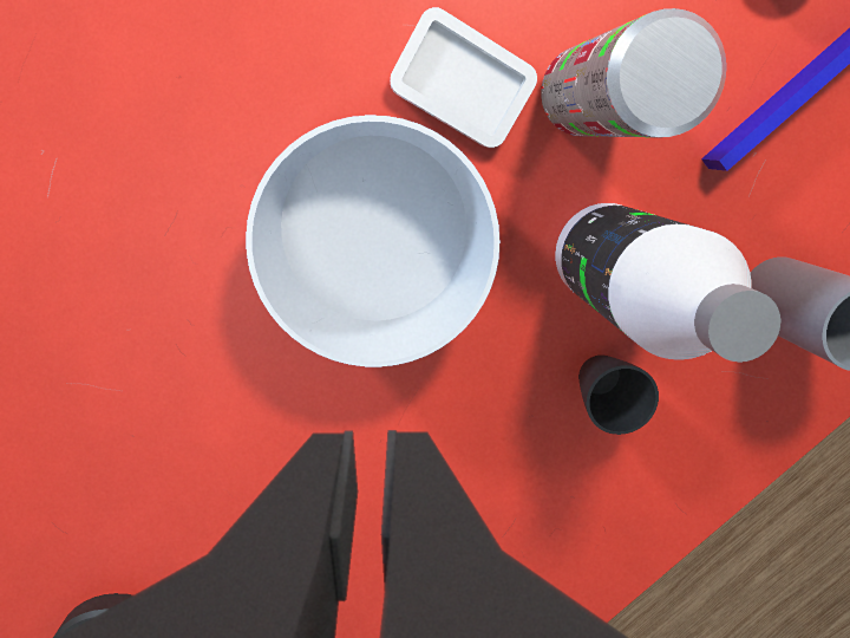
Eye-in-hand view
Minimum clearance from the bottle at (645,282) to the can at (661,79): 4.4 cm
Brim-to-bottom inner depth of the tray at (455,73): 0.8 cm
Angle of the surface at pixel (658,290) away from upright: 28°
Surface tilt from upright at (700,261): 28°
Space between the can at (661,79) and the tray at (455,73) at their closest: 0.5 cm
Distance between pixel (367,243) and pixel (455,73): 11.5 cm
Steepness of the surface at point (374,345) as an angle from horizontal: 83°
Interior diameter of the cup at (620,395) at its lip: 4.2 cm
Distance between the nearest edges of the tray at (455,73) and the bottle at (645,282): 6.8 cm
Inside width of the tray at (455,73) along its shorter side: 3.9 cm
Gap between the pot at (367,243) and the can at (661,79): 5.9 cm
